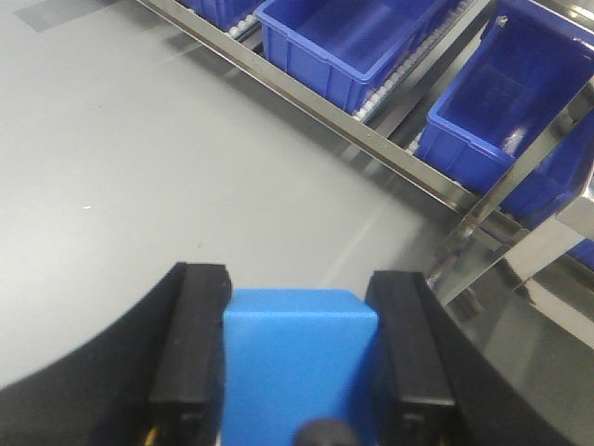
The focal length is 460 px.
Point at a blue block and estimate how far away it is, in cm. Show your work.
Position in the image: (300, 344)
Edges: (299, 290), (299, 426)
Size in the image = 426 − 290 = 136 px
Physical size ≈ 3.2 cm
Depth = focal length × physical size ÷ size in the image = 460 × 3.2 ÷ 136 = 10.8 cm
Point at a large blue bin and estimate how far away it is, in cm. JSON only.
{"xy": [341, 46], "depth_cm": 130.2}
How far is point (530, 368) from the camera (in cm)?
114.3
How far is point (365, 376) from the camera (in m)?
0.109
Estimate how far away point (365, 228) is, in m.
1.285
